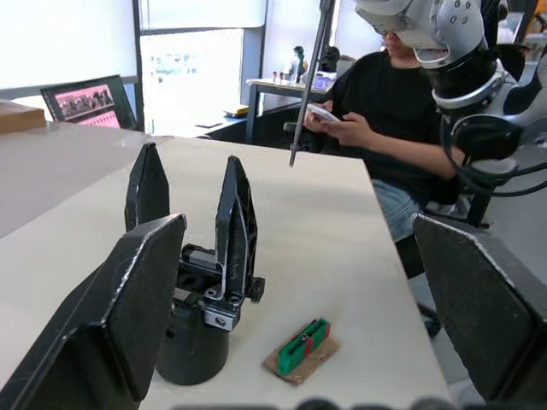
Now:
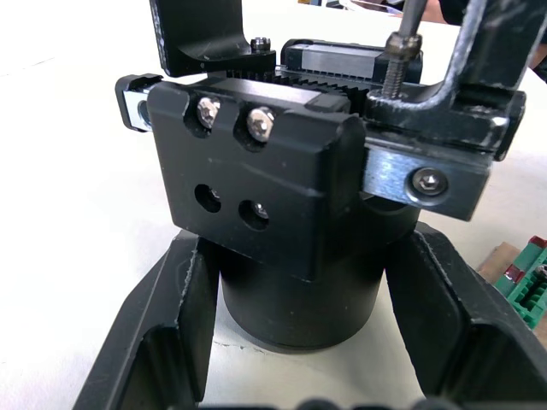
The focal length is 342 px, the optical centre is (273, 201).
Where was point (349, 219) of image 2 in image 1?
[198, 330]
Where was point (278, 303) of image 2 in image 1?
[180, 366]
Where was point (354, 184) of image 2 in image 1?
[200, 321]
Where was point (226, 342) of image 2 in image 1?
[160, 390]
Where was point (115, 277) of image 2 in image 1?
hidden
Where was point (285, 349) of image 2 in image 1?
[187, 390]
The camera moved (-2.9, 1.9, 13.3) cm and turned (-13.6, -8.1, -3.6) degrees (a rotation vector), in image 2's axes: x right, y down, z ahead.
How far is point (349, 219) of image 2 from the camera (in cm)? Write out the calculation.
Same point in image 1: (198, 330)
Lens distortion: small
With the camera's turn undone = (198, 330) rotated by (13.6, 8.1, 3.6) degrees = (246, 239)
Disparity in x = 246 - 349 = -103 px
Pixels from centre = 246 - 273 = -27 px
Depth = (focal length * move right - pixels from centre * move ahead) / disparity = (342 * (-2.9) - (-27) * 13.3) / (-103) = (-991.8 - (-359.1)) / (-103) = -632.7 / (-103) = 6.1 cm
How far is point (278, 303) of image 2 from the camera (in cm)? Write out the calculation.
Same point in image 1: (180, 366)
Lens distortion: small
With the camera's turn undone = (180, 366) rotated by (13.6, 8.1, 3.6) degrees = (229, 268)
Disparity in x = 229 - 278 = -49 px
Pixels from centre = 229 - 273 = -44 px
Depth = (focal length * move right - pixels from centre * move ahead) / disparity = (342 * (-2.9) - (-44) * 13.3) / (-49) = (-991.8 - (-585.2)) / (-49) = -406.6 / (-49) = 8.3 cm
